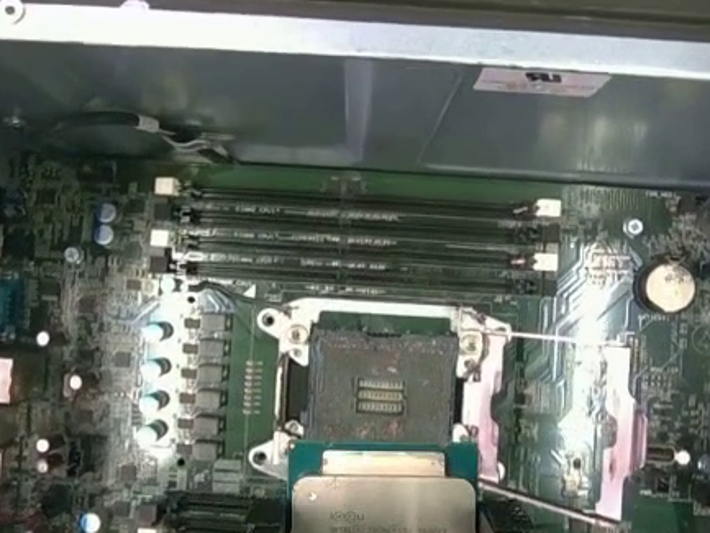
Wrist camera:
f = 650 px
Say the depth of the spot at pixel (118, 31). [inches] Roughly 4.7 in from the viewpoint.
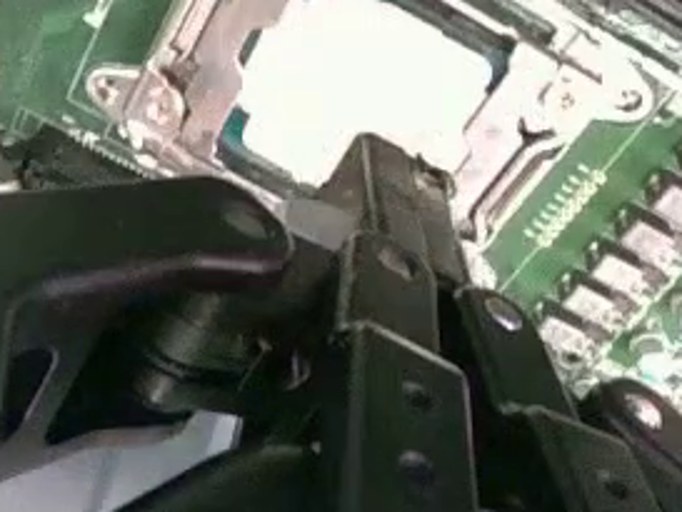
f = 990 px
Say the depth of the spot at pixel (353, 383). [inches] Roughly 3.5 in from the viewpoint.
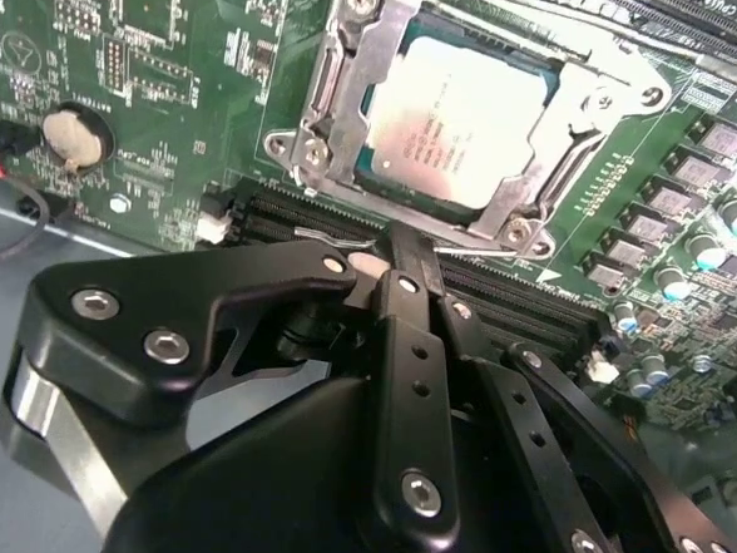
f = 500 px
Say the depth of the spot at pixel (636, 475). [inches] Roughly 3.6 in from the viewpoint.
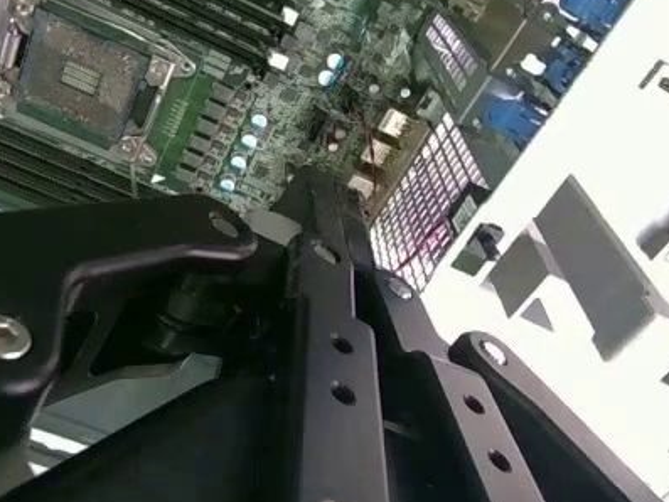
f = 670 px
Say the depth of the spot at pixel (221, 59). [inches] Roughly 13.0 in from the viewpoint.
